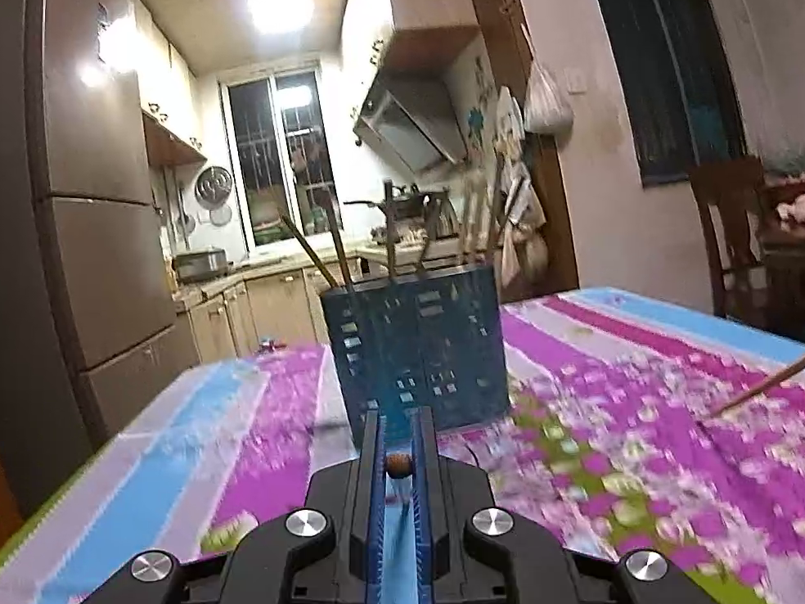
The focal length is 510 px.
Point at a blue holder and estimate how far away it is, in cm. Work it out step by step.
Location: (415, 354)
Opposite edges: (335, 365), (502, 339)
Span in pixels = sqrt((502 - 335)^2 + (365 - 339)^2) = 169 px
True span ≈ 14.4 cm
Depth = focal length * true span / span in pixels = 510 * 14.4 / 169 = 43.5 cm
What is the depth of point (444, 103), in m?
2.492
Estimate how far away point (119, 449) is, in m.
0.496
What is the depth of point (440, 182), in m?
2.932
